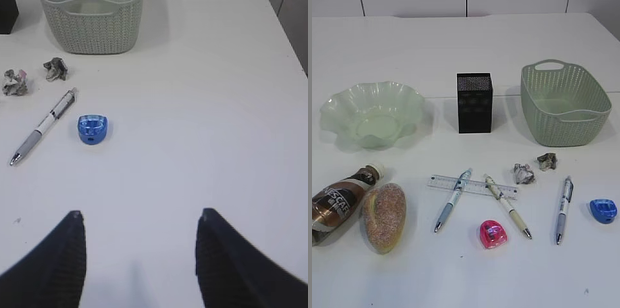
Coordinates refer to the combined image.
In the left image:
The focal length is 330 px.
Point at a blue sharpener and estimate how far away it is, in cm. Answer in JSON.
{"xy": [92, 129], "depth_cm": 41.5}
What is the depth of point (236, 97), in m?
0.479
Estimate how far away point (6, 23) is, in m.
0.563
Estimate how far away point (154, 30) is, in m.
0.587
